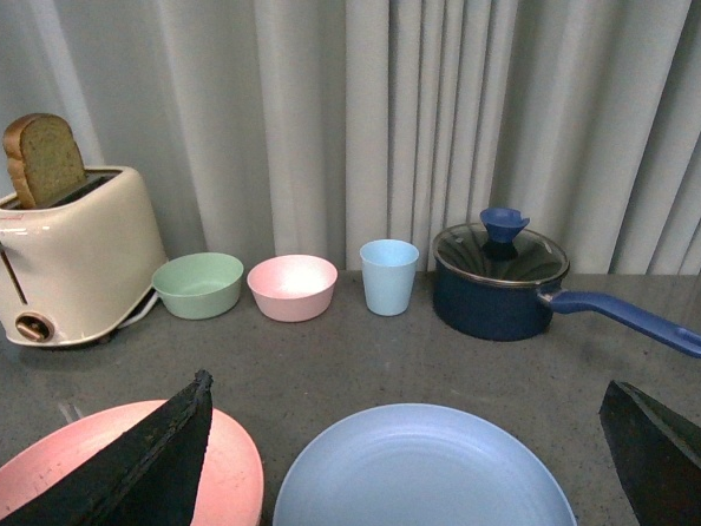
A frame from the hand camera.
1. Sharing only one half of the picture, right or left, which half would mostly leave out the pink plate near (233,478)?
right
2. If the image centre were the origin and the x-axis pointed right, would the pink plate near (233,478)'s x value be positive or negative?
negative
